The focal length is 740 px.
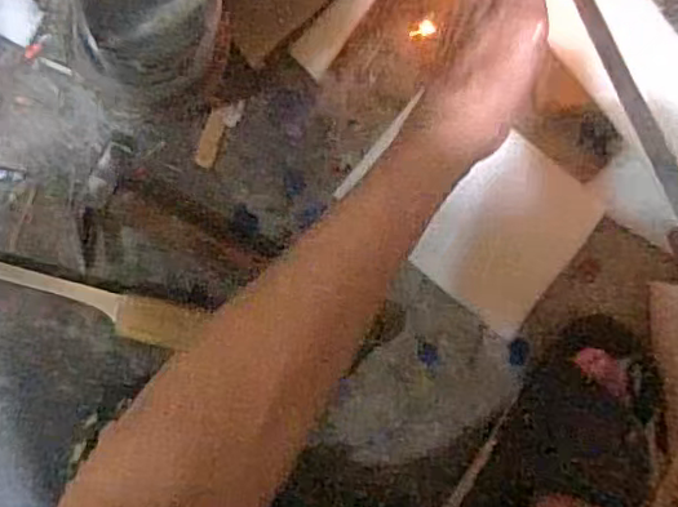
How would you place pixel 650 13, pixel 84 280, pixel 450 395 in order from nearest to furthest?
pixel 650 13 → pixel 84 280 → pixel 450 395

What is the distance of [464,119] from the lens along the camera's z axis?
1.182 ft

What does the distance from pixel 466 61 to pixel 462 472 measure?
0.33 metres

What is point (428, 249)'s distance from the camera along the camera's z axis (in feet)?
1.90

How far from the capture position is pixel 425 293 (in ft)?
1.91

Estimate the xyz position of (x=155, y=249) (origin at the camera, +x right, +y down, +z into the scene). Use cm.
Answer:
(-13.6, -0.4, 53.8)

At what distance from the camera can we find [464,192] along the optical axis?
57.3cm

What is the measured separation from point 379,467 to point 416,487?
0.096ft

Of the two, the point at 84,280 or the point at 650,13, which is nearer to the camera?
the point at 650,13

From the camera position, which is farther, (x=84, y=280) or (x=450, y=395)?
(x=450, y=395)

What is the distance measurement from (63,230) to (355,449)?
0.887 ft

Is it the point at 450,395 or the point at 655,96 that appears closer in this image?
the point at 655,96

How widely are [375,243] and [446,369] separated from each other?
0.27 metres

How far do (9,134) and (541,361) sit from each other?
424 mm

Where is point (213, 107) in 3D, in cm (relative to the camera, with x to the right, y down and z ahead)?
(-9.2, -10.7, 52.6)

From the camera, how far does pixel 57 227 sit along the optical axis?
0.53 m

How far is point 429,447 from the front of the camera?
58.5 centimetres

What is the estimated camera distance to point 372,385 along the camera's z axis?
58.6 cm

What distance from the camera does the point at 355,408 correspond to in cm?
58.5

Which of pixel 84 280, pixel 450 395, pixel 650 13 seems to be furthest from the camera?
pixel 450 395

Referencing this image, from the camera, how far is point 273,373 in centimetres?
31.1

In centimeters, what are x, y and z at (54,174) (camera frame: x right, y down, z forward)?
(-21.0, -5.8, 52.5)
